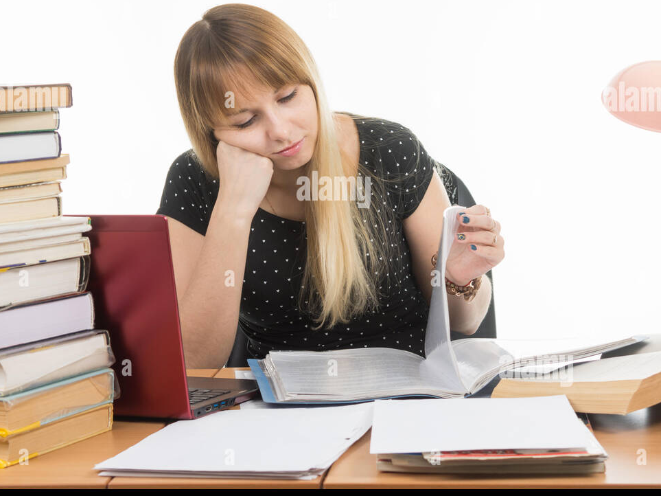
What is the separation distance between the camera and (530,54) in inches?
136

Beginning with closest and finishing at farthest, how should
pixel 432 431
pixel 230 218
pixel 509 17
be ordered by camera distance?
pixel 432 431 → pixel 230 218 → pixel 509 17

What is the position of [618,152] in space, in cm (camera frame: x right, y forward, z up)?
(127, 343, 42)

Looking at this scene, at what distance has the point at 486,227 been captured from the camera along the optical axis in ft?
3.99

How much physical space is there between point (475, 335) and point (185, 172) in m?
0.72

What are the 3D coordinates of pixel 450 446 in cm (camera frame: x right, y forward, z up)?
(11, 73, -18)

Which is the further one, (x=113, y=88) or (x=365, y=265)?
(x=113, y=88)

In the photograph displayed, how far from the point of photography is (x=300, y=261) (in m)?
1.68

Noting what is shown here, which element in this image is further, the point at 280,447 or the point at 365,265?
the point at 365,265

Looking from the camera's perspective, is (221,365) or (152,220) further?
(221,365)

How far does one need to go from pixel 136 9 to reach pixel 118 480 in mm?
3201

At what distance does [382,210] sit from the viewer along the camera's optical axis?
167cm

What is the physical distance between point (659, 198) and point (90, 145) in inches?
102

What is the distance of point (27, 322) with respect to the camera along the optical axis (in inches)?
34.0

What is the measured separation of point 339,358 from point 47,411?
447 millimetres

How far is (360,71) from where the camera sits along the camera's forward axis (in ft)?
11.4

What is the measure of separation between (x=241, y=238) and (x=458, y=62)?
231 cm

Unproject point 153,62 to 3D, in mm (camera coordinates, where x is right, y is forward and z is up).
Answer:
(-819, 3592, 859)

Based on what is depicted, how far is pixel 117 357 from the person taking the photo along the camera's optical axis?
976 mm

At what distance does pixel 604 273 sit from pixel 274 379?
2.76 metres

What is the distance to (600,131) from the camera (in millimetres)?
3439

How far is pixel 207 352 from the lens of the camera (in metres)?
1.47

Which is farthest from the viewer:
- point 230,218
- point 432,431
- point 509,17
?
point 509,17
